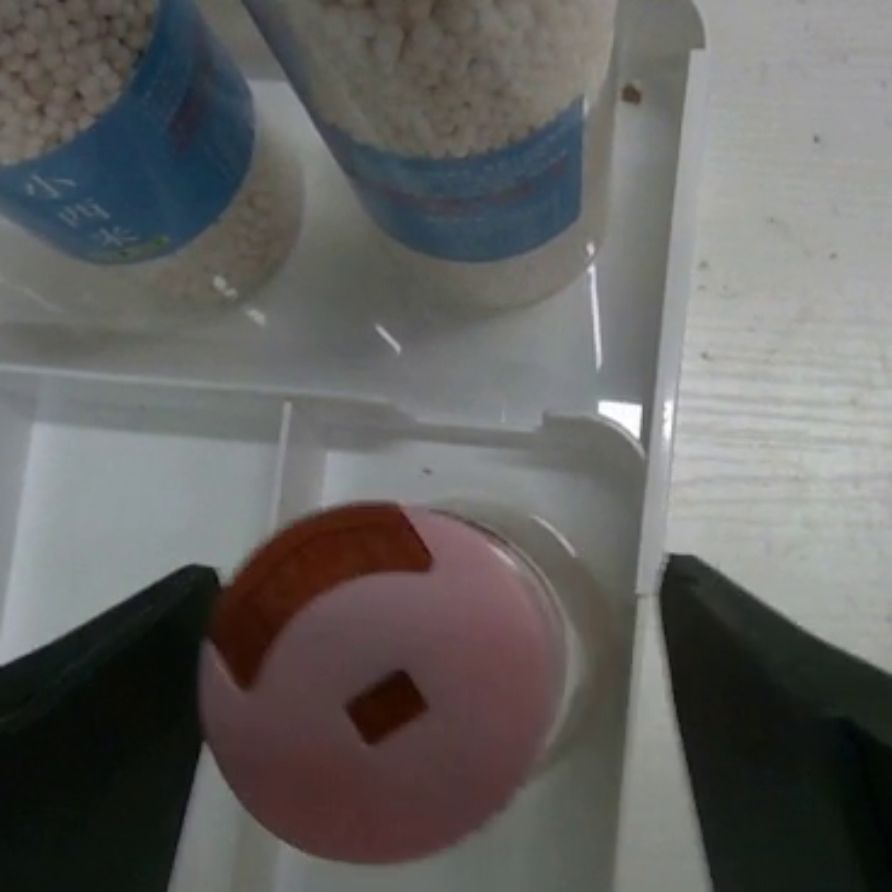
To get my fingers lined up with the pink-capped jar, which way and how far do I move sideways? 0.6 centimetres to the left
